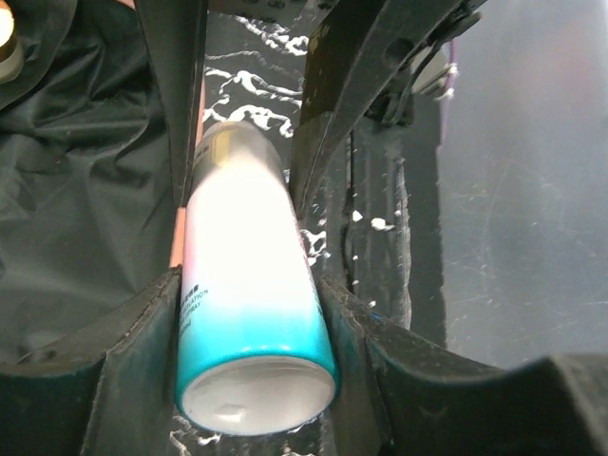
Prompt: Range to point x=133, y=22?
A. 30.5 cm
B. 15.7 cm
Response: A.

Prompt: So is point x=455, y=75 further from the camera than 27 cm, would you say?
A. Yes
B. No
Response: A.

Prompt: Could you check if point x=339, y=259 is closer to the camera than 90 cm?
A. No
B. Yes
Response: B.

Prompt: Is it point x=266, y=387 or point x=138, y=47 that's closer to the camera?
A. point x=266, y=387
B. point x=138, y=47
Response: A.

Prompt: How far is point x=505, y=284 away from point x=339, y=259?
A. 23.7 cm
B. 13.7 cm
Response: A.

Prompt: So how far away from us is point x=505, y=284 in this picture?
A. 54.3 cm
B. 155.4 cm
C. 32.1 cm
D. 91.9 cm
Response: A.

Prompt: distance camera point x=251, y=82
A. 44.5 cm
B. 20.4 cm
Response: A.

Prompt: Estimate the distance that separates point x=138, y=47 and point x=455, y=75.
A. 43.7 cm
B. 73.9 cm
C. 125.0 cm
Response: A.

